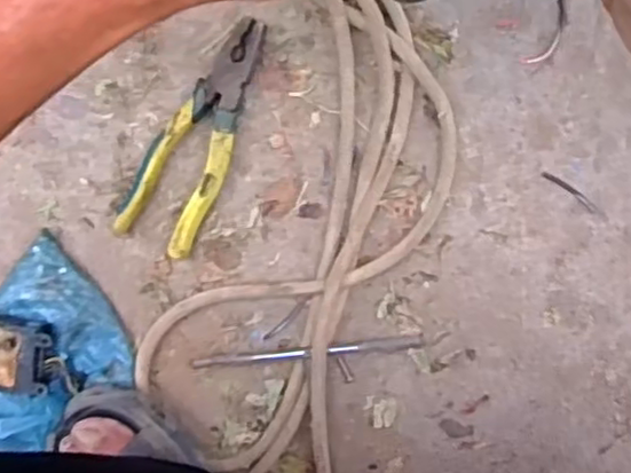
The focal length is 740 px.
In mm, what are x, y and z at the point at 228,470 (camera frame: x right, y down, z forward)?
(-70, 190, 615)

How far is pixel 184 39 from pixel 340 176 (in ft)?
0.55

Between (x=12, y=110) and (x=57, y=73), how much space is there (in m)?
0.02

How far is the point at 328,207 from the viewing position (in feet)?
1.94

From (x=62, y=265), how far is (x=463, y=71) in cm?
35.2

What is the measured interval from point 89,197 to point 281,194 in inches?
6.13

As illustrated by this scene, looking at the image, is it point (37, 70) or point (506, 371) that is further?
point (506, 371)

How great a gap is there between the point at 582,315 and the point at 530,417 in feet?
0.30

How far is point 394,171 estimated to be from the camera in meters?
0.58

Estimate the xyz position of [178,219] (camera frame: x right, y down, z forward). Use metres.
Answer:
(-0.108, -0.014, 0.607)

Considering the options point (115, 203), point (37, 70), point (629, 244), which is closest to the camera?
point (37, 70)

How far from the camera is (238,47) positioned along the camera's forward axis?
582 millimetres

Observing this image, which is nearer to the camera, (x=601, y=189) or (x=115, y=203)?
(x=601, y=189)

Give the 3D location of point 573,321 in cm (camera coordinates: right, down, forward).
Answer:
(20.7, 6.8, 57.2)

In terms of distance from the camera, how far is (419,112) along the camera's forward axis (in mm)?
572

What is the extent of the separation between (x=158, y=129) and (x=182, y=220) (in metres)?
0.08

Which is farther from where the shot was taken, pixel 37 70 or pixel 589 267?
pixel 589 267

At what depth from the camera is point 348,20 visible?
22.28 inches

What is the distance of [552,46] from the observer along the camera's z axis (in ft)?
1.80

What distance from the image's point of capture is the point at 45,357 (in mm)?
604

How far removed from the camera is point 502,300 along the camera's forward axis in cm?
57.8

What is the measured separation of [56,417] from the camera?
1.959 feet

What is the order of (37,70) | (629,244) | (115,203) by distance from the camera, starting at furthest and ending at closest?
(115,203) > (629,244) > (37,70)
